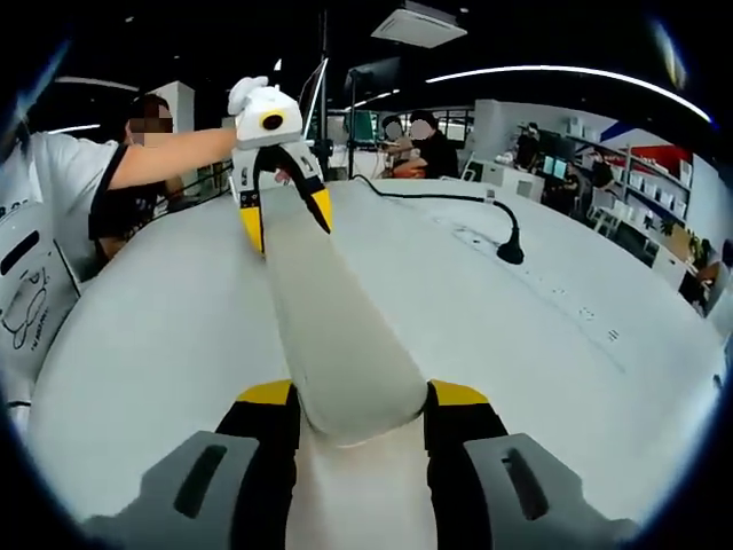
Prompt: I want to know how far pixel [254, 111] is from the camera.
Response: 18.9 cm

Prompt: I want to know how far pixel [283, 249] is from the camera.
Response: 20.0 cm

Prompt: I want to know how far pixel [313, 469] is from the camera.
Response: 8.2 cm

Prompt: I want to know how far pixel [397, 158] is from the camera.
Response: 217.1 cm

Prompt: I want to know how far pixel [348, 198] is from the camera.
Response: 48.9 cm

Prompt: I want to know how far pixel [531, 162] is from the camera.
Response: 310.1 cm

